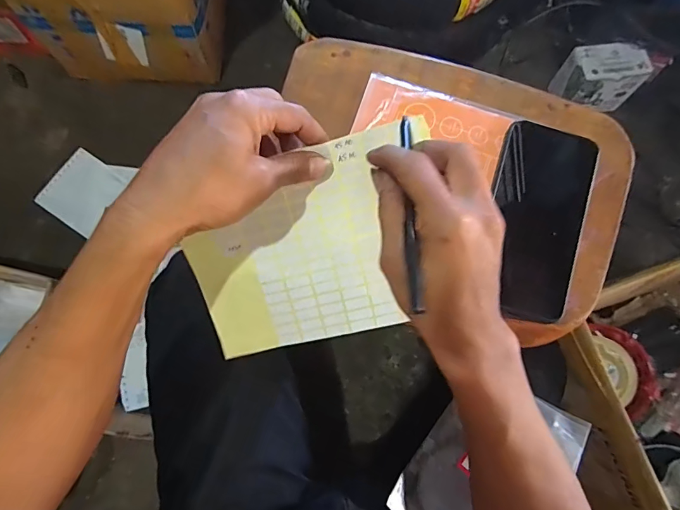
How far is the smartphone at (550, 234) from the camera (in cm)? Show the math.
Edges: (553, 128), (511, 318)
Real size parallel to the image plane ≈ 16.8 cm
Apparent size = √((553 - 511)² + (318 - 128)²) = 195 px
Focal length ≈ 430 px
Depth = focal length · real size / apparent size = 430 · 16.8 / 195 = 37.0 cm
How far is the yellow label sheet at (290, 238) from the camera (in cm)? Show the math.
Edges: (421, 118), (225, 358)
Real size parallel to the image plane ≈ 25.1 cm
Apparent size = √((421 - 225)² + (358 - 118)²) = 310 px
Depth = focal length · real size / apparent size = 430 · 25.1 / 310 = 34.8 cm
